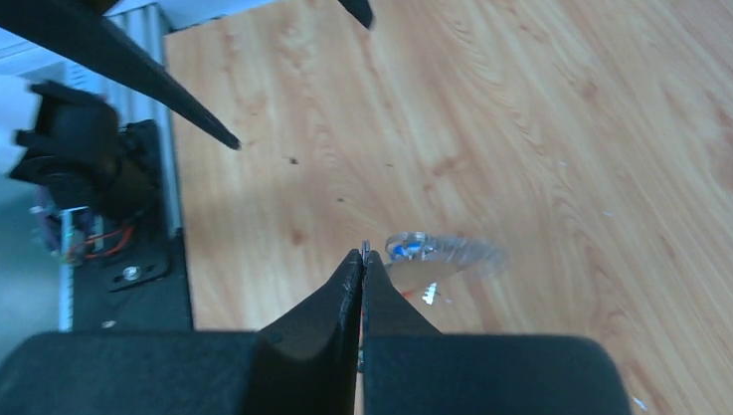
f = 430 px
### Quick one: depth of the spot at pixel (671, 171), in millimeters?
406 mm

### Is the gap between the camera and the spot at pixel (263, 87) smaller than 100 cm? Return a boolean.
true

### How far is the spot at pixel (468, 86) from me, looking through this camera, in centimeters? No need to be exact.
48 cm

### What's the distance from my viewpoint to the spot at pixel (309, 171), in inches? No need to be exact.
18 in

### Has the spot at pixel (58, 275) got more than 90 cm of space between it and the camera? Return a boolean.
false

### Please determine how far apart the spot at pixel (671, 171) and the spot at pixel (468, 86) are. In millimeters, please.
223 mm

